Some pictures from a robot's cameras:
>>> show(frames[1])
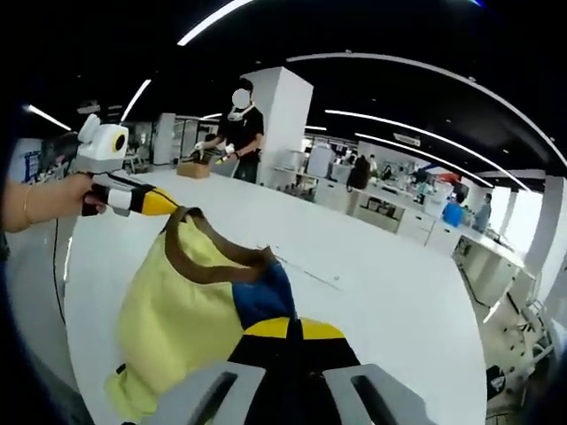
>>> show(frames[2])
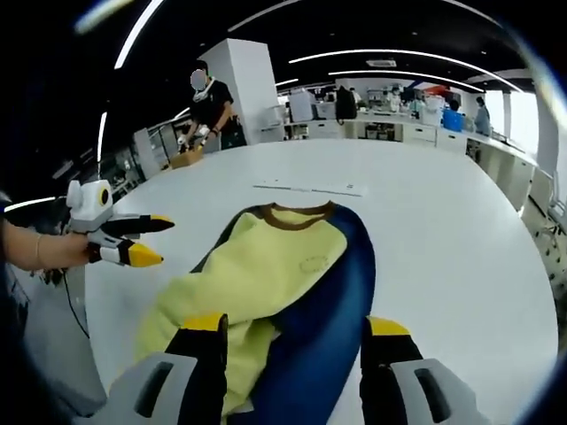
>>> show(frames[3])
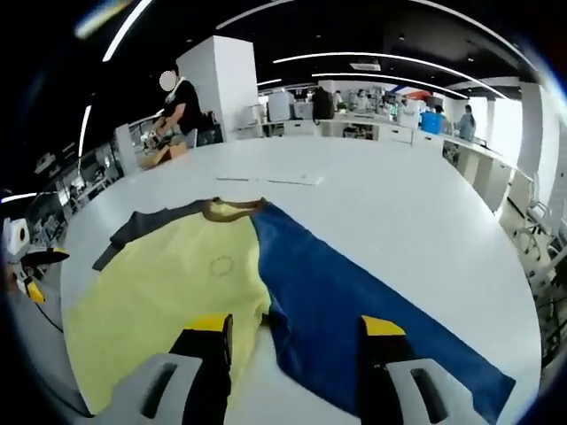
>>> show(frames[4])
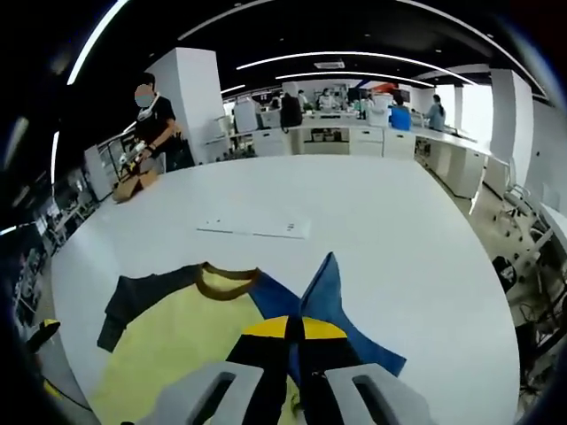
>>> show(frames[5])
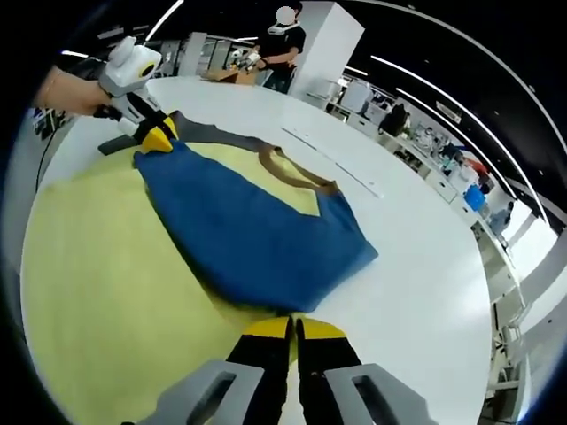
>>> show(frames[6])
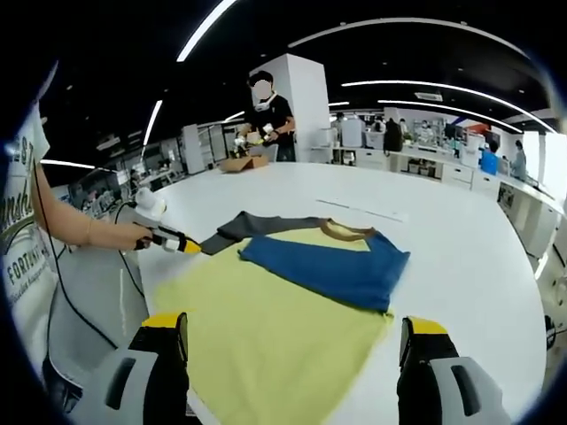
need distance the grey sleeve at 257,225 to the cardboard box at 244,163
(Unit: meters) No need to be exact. 1.0 m
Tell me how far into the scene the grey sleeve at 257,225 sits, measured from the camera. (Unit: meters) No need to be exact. 0.5 m
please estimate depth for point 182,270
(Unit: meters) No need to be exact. 0.4 m
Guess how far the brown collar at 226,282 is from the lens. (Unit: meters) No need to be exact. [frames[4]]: 0.3 m
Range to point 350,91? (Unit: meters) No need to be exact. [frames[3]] 4.2 m
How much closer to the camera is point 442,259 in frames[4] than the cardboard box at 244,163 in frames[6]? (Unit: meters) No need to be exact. 1.0 m
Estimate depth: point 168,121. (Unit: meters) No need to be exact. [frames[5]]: 0.2 m
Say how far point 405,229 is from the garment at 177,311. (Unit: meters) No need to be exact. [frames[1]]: 2.3 m
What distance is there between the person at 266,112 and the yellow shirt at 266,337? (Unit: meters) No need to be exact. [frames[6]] 1.7 m
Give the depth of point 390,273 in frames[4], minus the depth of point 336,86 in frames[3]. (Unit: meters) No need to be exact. -4.1 m
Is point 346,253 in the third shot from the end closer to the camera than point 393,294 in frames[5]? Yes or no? No
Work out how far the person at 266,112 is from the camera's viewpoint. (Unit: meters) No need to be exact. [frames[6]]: 1.4 m
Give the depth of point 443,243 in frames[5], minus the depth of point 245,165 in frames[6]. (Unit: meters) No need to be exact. -1.0 m
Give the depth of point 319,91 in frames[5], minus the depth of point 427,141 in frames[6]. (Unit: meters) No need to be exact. -1.6 m
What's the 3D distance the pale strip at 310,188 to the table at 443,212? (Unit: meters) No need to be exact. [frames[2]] 0.3 m
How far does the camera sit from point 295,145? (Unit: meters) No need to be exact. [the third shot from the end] 2.5 m
